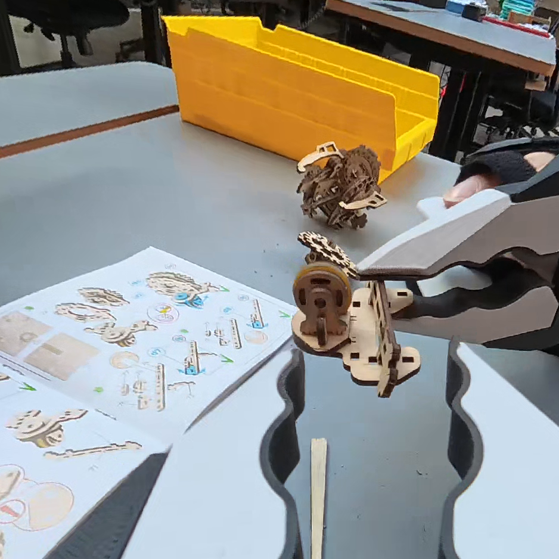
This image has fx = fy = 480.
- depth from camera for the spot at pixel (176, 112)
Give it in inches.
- Around 28.8 in.
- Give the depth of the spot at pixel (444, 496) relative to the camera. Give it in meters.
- Around 0.225 m.
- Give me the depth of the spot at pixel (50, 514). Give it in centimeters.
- Around 19.9 cm.
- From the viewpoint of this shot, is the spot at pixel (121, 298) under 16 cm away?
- No.
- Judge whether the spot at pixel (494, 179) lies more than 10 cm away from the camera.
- Yes.
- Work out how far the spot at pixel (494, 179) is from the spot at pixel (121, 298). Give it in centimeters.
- Around 24.6 cm.
